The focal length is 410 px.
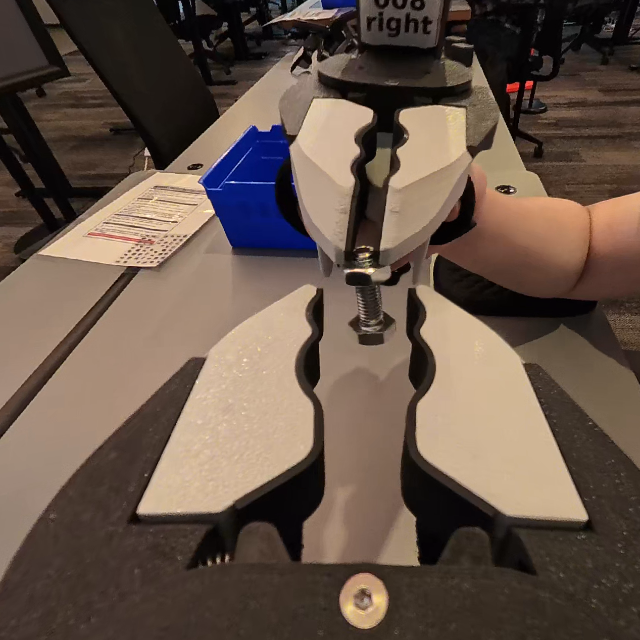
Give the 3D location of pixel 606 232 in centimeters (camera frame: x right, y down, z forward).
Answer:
(26.4, -8.0, 33.9)

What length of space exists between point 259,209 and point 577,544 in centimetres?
52.1

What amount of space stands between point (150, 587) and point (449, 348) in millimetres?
72

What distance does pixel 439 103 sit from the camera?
174 mm

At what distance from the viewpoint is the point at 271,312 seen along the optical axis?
11.3 centimetres

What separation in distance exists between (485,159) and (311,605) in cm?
88.5

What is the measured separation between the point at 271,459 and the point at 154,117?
130.0cm

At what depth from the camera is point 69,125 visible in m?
3.606

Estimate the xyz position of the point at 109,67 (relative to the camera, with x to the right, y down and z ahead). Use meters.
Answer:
(-0.501, -0.620, 1.059)

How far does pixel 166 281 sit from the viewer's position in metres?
0.555

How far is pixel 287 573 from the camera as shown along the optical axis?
0.053 m

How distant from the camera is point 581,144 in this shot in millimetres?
2321

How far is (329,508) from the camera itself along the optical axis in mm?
312

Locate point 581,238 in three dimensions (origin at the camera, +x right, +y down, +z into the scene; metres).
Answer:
(0.246, -0.077, 0.350)

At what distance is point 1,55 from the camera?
77.2 centimetres

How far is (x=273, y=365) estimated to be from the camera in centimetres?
9.4
